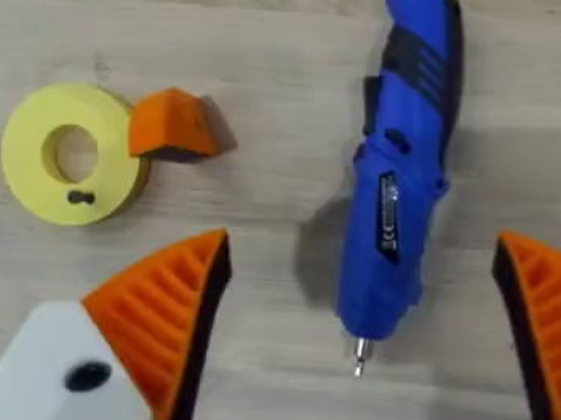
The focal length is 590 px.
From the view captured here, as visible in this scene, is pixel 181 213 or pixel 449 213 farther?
pixel 181 213

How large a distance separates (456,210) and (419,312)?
0.07 meters

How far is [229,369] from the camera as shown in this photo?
0.39m

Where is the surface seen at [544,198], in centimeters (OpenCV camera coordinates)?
(16.3, -0.7, 34.5)

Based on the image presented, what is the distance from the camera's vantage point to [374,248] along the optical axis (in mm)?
321

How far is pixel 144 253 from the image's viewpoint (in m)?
0.39

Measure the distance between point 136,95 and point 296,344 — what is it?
0.624ft

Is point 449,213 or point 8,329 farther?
point 8,329

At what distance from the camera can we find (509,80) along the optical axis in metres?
0.35

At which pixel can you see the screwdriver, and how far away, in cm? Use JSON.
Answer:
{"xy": [395, 173], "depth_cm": 31.9}

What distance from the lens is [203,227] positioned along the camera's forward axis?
0.38 meters

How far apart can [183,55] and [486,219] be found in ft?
0.72

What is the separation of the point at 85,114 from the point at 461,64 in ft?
0.76

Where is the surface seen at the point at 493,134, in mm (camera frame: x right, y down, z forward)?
(131, -47, 349)

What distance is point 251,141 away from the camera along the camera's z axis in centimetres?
37.6

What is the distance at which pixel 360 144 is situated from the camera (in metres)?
0.34

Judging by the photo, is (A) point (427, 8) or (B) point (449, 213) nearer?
(A) point (427, 8)

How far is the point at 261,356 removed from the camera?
381 millimetres
